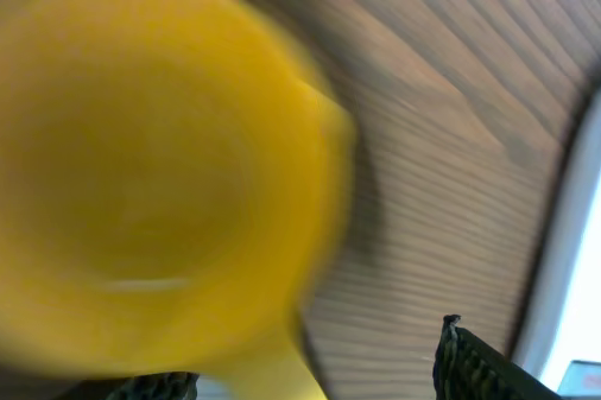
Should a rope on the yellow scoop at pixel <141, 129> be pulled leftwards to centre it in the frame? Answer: no
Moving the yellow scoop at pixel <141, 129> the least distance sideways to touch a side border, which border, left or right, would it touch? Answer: left
